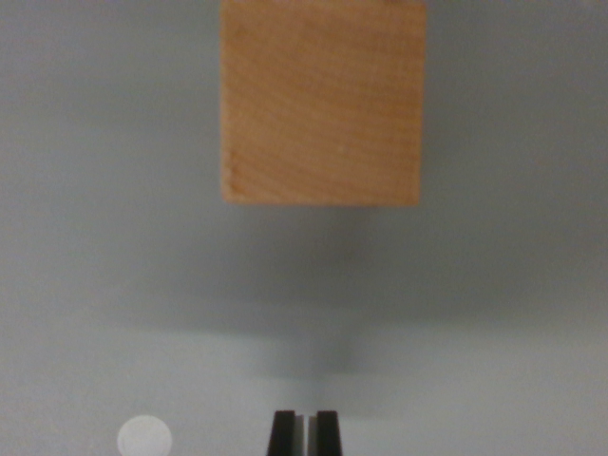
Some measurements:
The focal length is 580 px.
Query: Camera-to-pale grey desk at column 105, row 238 range?
Result: Estimated at 16.6cm.
Query: Along the viewing direction, how far away is the small white disc at column 143, row 437?
Result: The camera is 17.0cm from the small white disc at column 143, row 437.
Query: Which is farther out, the point at column 332, row 278 or the wooden cube at column 322, row 100?
Result: The point at column 332, row 278 is the farther one.
Query: Can you tell if the point at column 281, row 173 is closer to the camera than the point at column 212, row 410?
Result: yep
Query: How far off is the small white disc at column 143, row 437 from the pale grey desk at column 105, row 238?
Result: Somewhere around 5.9cm.
Query: Please estimate how far the point at column 435, row 236 lies from the wooden cube at column 322, row 100.
Result: Around 6.6cm.
Query: What's the depth to the point at column 137, row 65?
Result: 16.3cm from the camera.
Query: How far into the scene is the point at column 435, row 236, counting from the camera?
Result: Its depth is about 17.1cm.
